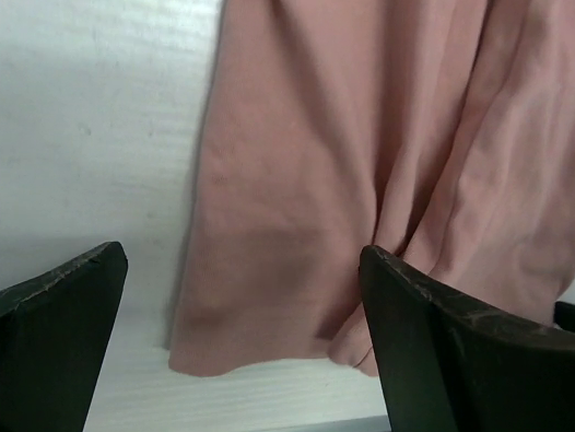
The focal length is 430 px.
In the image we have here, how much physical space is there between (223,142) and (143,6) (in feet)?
0.17

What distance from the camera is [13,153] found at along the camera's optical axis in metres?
0.13

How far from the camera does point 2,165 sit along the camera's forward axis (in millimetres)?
129

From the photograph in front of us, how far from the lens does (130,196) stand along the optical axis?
14.6 cm

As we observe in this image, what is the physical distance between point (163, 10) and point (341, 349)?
146mm

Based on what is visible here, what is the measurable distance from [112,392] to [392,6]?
0.18 metres

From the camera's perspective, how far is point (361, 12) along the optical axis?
152 millimetres

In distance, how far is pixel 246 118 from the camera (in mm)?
150

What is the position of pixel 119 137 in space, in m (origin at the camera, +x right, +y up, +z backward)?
(-0.056, 0.026, -0.139)

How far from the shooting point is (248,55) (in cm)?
14.3

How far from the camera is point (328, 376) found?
20.5 centimetres

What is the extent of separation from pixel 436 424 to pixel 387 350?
0.03m

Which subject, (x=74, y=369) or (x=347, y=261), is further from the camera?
(x=347, y=261)

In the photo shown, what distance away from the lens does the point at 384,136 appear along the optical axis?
6.72 inches

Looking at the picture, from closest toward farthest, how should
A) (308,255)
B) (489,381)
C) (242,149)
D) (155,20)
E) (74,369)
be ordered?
(489,381) → (74,369) → (155,20) → (242,149) → (308,255)

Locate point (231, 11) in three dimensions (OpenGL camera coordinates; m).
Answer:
(-0.018, 0.067, -0.137)

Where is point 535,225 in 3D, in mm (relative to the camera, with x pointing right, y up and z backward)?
(119, -5, -216)

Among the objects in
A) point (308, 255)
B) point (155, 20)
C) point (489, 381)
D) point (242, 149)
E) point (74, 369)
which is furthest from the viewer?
point (308, 255)

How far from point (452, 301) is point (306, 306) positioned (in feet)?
0.31

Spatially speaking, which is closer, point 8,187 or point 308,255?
point 8,187

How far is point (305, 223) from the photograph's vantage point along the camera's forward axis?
17.2 cm

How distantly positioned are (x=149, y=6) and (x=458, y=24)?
115 mm

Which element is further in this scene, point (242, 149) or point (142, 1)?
point (242, 149)
